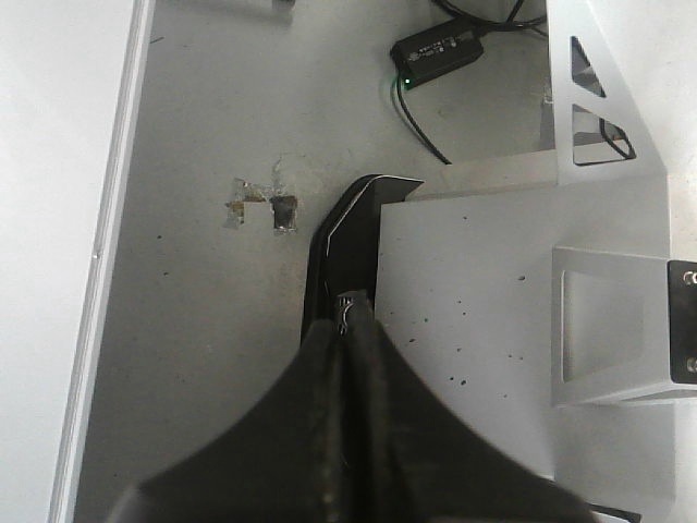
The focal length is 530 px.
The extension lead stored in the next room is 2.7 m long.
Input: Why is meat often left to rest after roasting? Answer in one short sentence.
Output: Resting helps the meat keep its juices when it is cut.
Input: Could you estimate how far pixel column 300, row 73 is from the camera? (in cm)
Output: 111.2cm
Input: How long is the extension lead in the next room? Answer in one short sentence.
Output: The extension lead is 2.7 m long.
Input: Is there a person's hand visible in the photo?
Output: No, there is no person's hand in view.
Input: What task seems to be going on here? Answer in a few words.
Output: Unclear from this photo
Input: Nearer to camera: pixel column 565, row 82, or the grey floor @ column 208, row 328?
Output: pixel column 565, row 82
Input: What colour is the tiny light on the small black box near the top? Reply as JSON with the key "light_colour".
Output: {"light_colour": "green"}
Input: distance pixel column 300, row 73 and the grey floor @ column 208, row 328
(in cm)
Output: 54.6cm
